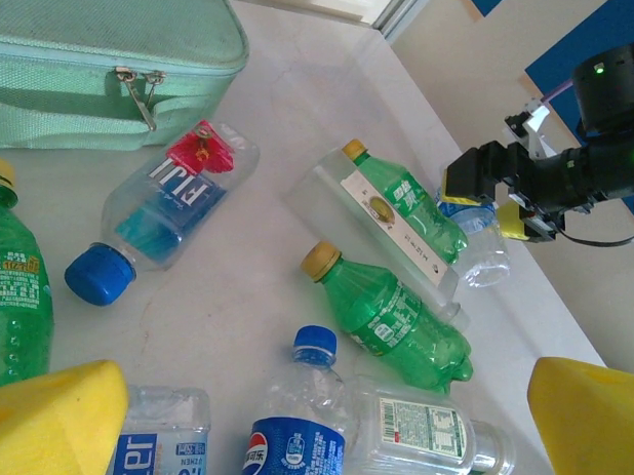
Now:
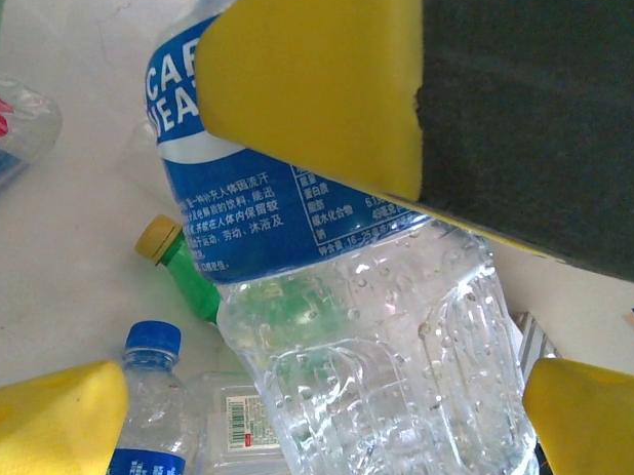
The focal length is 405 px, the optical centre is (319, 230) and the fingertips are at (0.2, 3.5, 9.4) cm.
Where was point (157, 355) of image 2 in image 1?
[321, 354]
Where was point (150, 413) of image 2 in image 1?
[324, 398]
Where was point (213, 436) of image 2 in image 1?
[370, 427]
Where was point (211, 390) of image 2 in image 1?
[368, 389]
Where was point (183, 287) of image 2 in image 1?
[333, 303]
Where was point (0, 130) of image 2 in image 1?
[229, 166]
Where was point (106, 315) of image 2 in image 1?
[275, 317]
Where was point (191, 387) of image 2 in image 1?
[350, 384]
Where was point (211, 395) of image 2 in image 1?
[368, 393]
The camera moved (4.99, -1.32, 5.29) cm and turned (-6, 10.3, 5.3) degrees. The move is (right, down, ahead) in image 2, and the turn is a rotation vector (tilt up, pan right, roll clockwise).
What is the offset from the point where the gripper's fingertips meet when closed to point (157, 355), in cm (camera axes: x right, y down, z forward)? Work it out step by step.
Match in image 1: (321, 354)
Lens distortion: small
Without the rotation = (321, 354) rotated by (6, -10.3, -5.3) degrees = (258, 313)
Disparity in x = 258 − 157 = 101 px
Pixels from centre = 258 − 319 = -61 px
Depth = (focal length × move right − pixels from centre × move ahead) ÷ disparity = (405 × 4.99 − (-61) × 5.29) ÷ 101 = (2020.95 − (-322.69)) ÷ 101 = 2343.64 ÷ 101 = 23.2 cm
Right of the camera = (x − centre x) × depth ÷ focal length = (157 − 319) × 23.2 ÷ 405 = -9.3 cm
Down from the camera = (y − centre y) × depth ÷ focal length = (355 − 230) × 23.2 ÷ 405 = 7.2 cm
Offset = (right, down, depth) − fingertips = (-9.3, 7.2, 23.2) − (0.2, 3.5, 9.4) = (-9.5, 3.7, 13.8) cm
Between the fingers? no
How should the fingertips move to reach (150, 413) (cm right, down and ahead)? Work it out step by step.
Match in image 1: (324, 398)
Lens distortion: small
Without the rotation = (324, 398) rotated by (6, -10.3, -5.3) degrees = (265, 354)
Disparity in x = 265 − 150 = 115 px
Pixels from centre = 265 − 319 = -54 px
Depth = (focal length × move right − pixels from centre × move ahead) ÷ disparity = (405 × 4.99 − (-54) × 5.29) ÷ 115 = (2020.95 − (-285.66)) ÷ 115 = 2306.61 ÷ 115 = 20.1 cm
Right of the camera ≈ -8.5 cm
Down from the camera ≈ 9.2 cm
Offset = (right, down, depth) − fingertips = (-8.5, 9.2, 20.1) − (0.2, 3.5, 9.4) = (-8.7, 5.7, 10.7) cm
Between the fingers? no
